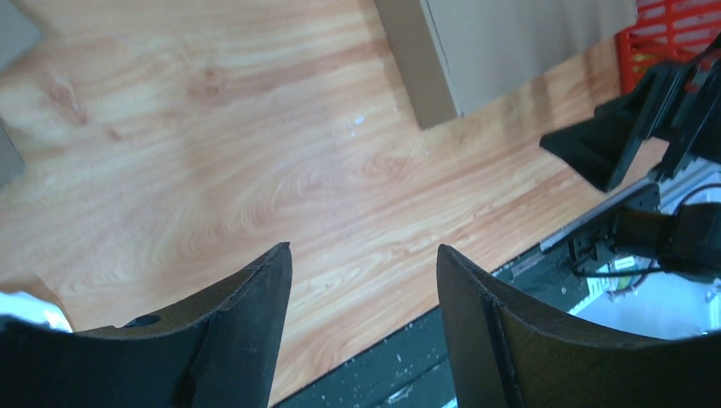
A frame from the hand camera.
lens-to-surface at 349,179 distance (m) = 0.33
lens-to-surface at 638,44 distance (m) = 0.45
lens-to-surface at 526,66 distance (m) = 0.33
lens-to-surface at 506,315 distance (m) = 0.08
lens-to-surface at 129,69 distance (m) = 0.25
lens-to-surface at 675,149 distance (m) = 0.26
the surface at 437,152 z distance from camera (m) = 0.37
